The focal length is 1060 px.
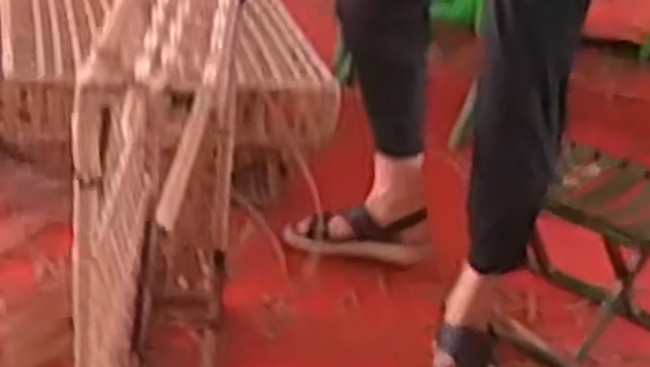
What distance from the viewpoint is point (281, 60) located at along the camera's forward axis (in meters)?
2.174

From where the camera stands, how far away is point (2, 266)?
1906 millimetres

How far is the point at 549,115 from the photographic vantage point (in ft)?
5.069

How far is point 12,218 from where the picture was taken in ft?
6.458

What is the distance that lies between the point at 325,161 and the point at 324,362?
525 mm

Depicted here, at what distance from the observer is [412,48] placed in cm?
174.1

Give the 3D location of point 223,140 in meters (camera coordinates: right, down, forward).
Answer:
(-0.163, -0.069, 1.681)

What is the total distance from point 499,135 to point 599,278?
410 mm

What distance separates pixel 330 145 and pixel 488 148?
0.519 m

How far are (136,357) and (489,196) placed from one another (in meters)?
0.597

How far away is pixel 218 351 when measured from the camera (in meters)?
1.685

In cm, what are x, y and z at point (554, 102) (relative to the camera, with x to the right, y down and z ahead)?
(32.0, -11.3, 154.9)

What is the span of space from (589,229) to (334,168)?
1.714 feet

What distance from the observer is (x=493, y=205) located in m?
1.637

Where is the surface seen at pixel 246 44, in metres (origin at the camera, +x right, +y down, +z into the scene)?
(-0.156, -0.273, 2.086)

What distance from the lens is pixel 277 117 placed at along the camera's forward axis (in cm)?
209.0

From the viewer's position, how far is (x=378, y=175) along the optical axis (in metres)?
1.999
